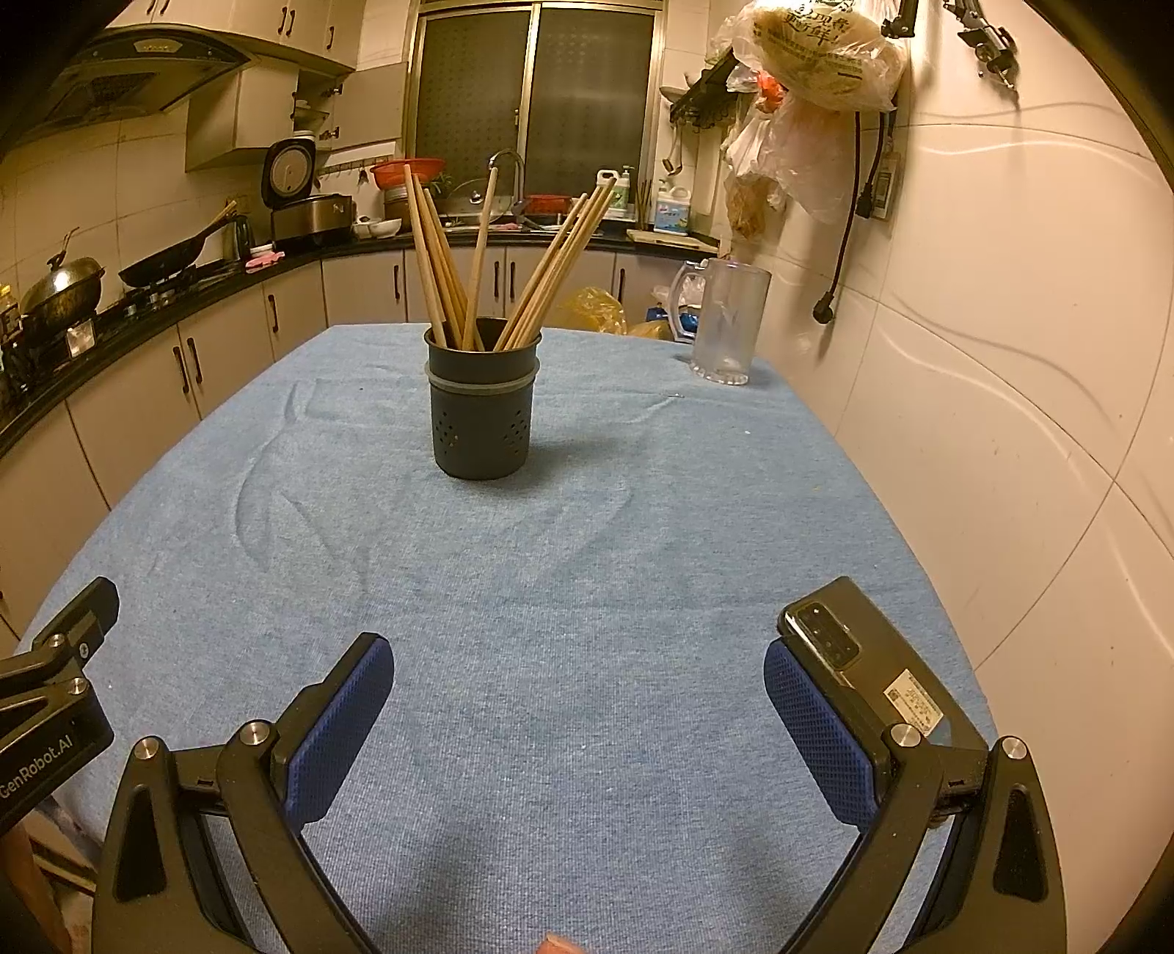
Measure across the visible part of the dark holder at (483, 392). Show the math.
Physical size ≈ 6.9 cm
Edges: (431, 398), (531, 398)
Apparent size = 531 - 431 = 100 px
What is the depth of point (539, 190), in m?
1.662
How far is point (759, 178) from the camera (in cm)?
75.9
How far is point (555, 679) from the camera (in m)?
0.202
